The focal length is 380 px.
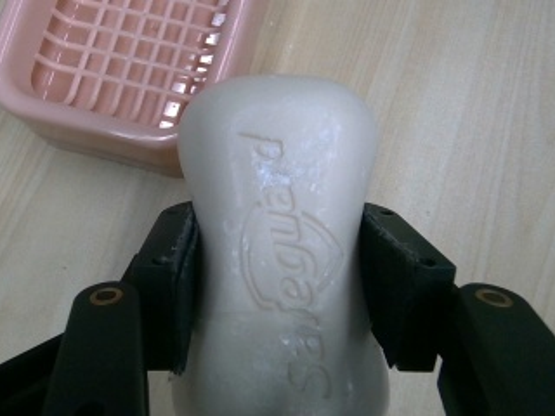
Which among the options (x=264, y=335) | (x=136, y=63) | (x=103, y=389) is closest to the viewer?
(x=103, y=389)

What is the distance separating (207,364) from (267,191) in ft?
0.113

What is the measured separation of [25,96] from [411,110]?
5.92 inches

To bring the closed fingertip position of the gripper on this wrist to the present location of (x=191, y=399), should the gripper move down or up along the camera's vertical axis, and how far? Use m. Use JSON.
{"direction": "down", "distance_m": 0.029}

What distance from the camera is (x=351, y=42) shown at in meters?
0.169

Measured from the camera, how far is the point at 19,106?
0.391 ft

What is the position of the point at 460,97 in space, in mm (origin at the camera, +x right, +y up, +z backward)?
(78, 48, -170)

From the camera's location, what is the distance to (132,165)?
0.148 m

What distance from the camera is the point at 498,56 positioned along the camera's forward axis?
174mm

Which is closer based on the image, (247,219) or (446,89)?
(247,219)

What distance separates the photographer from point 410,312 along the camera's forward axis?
0.233ft

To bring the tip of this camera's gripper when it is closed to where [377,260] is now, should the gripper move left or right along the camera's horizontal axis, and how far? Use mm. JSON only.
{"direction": "right", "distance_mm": 22}

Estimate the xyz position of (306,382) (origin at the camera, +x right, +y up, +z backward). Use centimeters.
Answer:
(0.5, -3.1, -6.8)

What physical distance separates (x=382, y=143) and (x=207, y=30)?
85 millimetres

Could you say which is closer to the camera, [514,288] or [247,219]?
[247,219]

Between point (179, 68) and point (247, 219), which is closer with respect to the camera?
point (247, 219)

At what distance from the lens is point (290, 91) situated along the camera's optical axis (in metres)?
0.078

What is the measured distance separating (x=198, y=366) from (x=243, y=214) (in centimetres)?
3.0

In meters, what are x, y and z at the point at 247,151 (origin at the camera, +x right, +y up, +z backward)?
(-0.006, 0.011, -0.073)

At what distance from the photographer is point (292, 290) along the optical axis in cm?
7.0

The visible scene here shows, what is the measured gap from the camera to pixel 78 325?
0.185ft

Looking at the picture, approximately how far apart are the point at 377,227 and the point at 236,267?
3.2 cm

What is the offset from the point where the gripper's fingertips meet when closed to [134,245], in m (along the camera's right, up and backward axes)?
(-0.056, -0.007, -0.032)

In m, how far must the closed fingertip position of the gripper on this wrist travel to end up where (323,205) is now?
0.042

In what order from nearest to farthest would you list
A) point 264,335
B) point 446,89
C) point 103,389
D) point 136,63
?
1. point 103,389
2. point 264,335
3. point 136,63
4. point 446,89

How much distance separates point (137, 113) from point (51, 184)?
4.8 cm

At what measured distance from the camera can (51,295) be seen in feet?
0.458
